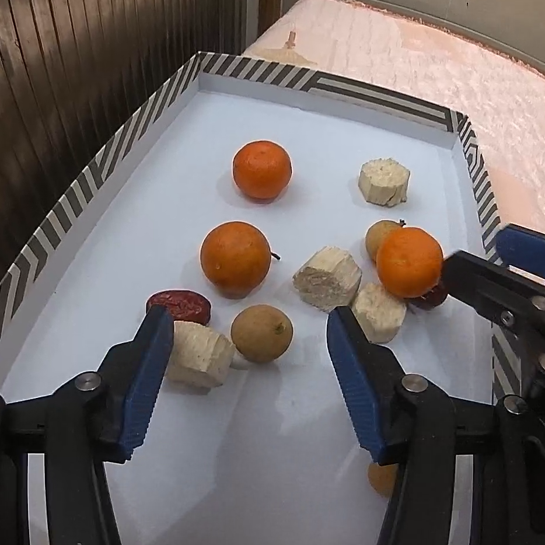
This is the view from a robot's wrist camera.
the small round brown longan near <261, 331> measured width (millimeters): 24
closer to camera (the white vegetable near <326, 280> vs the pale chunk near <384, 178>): white vegetable
